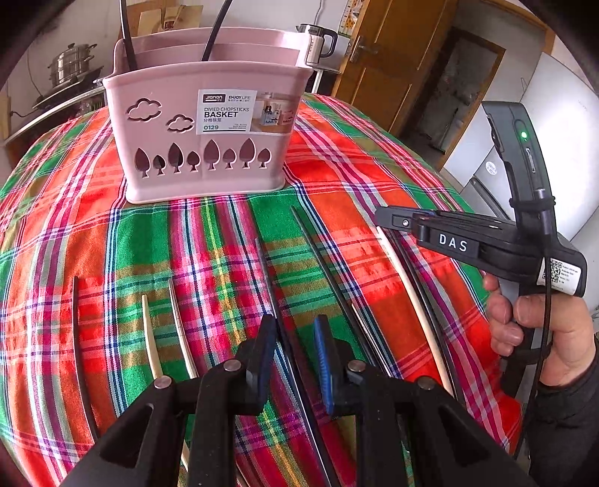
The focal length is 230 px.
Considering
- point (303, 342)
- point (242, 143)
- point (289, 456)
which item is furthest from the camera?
point (242, 143)

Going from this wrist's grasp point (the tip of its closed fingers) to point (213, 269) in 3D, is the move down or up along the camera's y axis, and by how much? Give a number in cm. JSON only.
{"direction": "up", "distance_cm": 3.0}

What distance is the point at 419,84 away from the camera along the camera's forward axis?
1.151m

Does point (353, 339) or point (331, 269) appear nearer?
point (353, 339)

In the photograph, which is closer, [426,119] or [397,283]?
[397,283]

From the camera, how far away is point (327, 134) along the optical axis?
0.295 m

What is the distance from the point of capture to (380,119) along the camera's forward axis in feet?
4.435

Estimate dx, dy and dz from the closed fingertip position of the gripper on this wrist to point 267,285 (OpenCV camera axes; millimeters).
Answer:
(-18, -20, 11)

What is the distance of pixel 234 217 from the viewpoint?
0.165 metres

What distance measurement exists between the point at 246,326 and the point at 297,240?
0.074m

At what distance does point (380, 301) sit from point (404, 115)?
1.899m

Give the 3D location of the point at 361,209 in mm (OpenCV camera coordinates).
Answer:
(60, -48, 204)

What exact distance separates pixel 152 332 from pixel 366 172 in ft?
0.856

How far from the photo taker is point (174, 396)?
61 mm

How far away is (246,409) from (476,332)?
207mm

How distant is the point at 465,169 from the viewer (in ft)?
6.501

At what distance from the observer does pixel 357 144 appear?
0.981 feet

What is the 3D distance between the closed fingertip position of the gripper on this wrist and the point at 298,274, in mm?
34

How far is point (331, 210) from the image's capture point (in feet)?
0.638

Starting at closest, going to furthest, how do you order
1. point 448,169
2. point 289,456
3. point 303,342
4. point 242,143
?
point 289,456, point 303,342, point 242,143, point 448,169

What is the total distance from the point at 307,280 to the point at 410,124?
11.078ft

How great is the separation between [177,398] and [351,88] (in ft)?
4.857

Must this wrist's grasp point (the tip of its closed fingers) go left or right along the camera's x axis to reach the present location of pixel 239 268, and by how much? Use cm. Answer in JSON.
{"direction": "left", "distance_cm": 3.6}

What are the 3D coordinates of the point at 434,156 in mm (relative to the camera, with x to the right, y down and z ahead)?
(2007, -1538, 2651)

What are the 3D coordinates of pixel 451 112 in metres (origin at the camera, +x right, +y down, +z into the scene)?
(2.500, -2.415, 2.484)

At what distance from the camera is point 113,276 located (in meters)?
0.116
